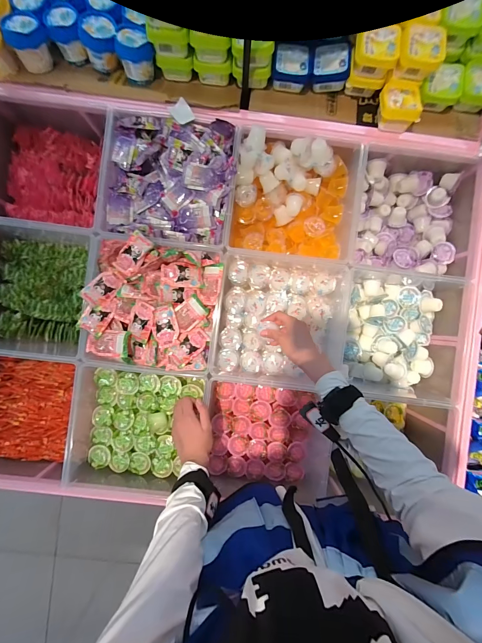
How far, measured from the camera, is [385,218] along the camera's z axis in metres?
0.678

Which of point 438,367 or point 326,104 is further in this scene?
point 438,367

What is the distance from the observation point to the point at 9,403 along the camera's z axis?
0.630 m

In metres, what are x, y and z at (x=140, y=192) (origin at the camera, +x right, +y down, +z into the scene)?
(-0.196, -0.251, 0.558)

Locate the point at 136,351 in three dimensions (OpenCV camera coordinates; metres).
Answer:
(-0.208, 0.059, 0.568)

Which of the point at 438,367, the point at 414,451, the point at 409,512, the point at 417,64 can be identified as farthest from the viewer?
the point at 438,367

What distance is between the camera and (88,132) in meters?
0.616

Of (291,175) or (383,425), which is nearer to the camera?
(383,425)

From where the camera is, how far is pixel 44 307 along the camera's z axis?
0.630 m

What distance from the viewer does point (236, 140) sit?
553mm

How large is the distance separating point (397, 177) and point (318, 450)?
65.7 centimetres

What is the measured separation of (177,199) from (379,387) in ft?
2.033

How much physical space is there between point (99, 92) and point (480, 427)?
1.009 meters

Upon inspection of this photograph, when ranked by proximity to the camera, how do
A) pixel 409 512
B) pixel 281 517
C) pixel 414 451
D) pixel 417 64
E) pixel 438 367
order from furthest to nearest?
pixel 438 367 > pixel 417 64 > pixel 281 517 > pixel 414 451 > pixel 409 512

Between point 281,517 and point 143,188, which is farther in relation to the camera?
point 143,188

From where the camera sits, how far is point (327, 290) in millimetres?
606

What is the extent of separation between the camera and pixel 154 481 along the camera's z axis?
2.046ft

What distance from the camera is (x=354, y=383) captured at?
0.685 m

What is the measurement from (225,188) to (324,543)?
60.3cm

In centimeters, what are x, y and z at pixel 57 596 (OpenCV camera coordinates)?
(-83.8, 125.7, 130.8)

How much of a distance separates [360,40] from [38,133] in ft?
2.170

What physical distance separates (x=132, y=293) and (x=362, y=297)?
50.1 centimetres

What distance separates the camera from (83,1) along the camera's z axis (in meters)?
0.517
